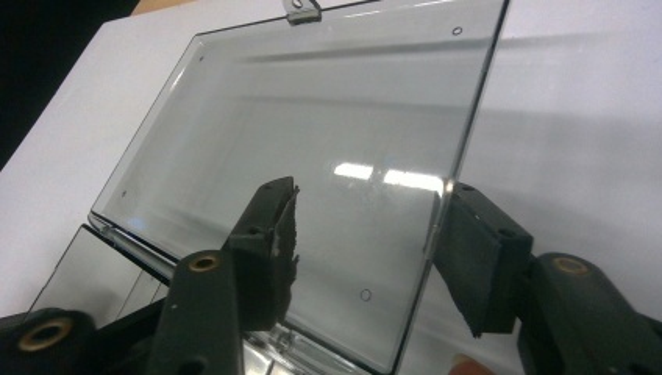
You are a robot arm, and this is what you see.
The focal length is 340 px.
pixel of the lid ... <313, 157>
